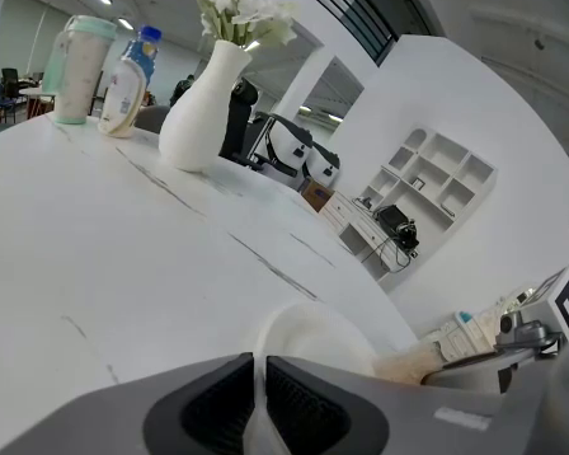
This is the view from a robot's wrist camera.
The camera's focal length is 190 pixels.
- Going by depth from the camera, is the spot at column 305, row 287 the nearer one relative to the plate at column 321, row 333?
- no
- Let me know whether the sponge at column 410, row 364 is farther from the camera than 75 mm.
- yes
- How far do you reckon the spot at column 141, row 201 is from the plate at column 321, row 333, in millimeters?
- 221 mm
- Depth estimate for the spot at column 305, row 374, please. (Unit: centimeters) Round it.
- 7 cm
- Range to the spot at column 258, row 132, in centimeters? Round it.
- 208 cm
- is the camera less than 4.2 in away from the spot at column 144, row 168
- no
